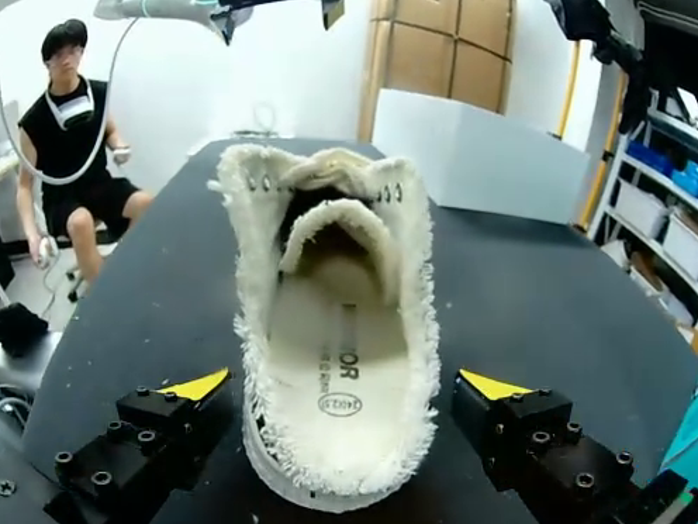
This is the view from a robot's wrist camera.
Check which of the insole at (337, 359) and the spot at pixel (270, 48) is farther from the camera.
the spot at pixel (270, 48)

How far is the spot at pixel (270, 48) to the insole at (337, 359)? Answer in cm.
156.1 cm

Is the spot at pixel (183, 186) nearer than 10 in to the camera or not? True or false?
false

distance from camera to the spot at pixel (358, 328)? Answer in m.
0.134 m

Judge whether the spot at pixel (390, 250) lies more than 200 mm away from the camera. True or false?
false

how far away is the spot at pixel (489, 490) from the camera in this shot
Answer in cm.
9.6 cm

